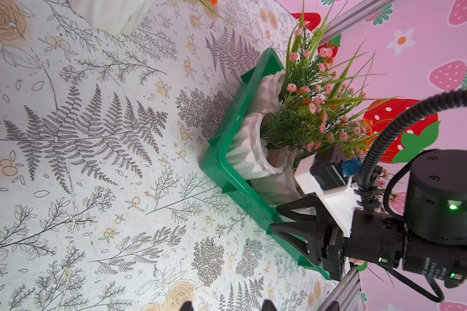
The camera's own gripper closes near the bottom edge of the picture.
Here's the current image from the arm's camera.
Query: how far do the fingers have to go forward to get to the leaf-print table cover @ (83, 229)
I need it in cm.
Result: 10.7 cm
Query: how far do the fingers have to go forward to get to the white ribbed pot @ (112, 3)
I need it in cm.
Result: 19.8 cm
Query: Homework: in the wrist camera image, how far above or below the gripper axis is the white ribbed pot @ (112, 3) (cm)?
Result: Up by 13.6 cm
Query: Which direction, left or right, aligns the end effector with the leaf-print table cover?
Result: Left
